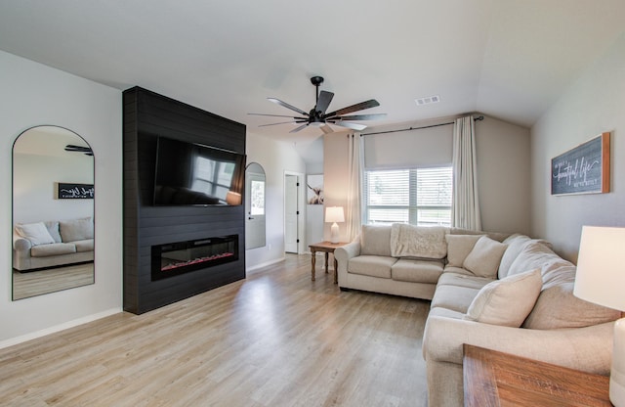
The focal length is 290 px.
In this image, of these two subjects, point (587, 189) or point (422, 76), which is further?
point (422, 76)

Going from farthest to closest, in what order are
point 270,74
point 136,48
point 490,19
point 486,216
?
1. point 486,216
2. point 270,74
3. point 136,48
4. point 490,19

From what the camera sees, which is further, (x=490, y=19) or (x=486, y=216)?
(x=486, y=216)

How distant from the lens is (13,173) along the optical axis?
2.76 m

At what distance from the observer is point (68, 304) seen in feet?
10.3

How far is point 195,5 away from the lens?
2.04m

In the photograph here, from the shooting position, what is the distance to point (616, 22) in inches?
68.4

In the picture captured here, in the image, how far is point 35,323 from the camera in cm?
289

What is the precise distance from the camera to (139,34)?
2.40m

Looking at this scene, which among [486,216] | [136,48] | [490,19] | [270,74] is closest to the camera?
[490,19]

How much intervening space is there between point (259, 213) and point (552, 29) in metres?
5.03

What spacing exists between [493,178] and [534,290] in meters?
3.24

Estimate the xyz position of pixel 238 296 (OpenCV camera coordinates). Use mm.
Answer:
(-1048, 1326, 4117)

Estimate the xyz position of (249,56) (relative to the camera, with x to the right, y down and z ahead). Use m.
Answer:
(-0.60, -1.39, 2.74)

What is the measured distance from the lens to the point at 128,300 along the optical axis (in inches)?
140

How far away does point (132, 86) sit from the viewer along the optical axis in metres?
3.45

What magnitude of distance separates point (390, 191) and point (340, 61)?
297 centimetres

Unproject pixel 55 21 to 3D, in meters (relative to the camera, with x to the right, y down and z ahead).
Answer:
(-1.98, -1.40, 2.23)

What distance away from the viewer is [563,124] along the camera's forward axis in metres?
2.84

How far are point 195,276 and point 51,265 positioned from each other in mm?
1620

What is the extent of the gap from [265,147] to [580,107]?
192 inches

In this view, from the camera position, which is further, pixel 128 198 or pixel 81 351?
pixel 128 198

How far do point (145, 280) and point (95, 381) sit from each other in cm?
146
